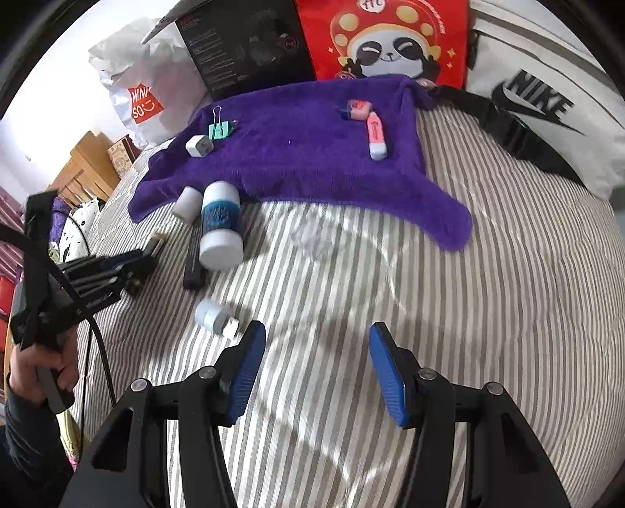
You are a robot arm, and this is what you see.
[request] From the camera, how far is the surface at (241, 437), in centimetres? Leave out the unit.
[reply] 12.4
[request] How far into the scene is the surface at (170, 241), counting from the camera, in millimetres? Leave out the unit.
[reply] 230
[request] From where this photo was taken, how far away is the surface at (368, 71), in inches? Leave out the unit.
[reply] 10.0
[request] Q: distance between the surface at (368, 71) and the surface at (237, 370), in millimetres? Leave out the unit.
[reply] 375
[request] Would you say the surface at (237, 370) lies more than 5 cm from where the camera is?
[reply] yes
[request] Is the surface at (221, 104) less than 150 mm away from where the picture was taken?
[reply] no
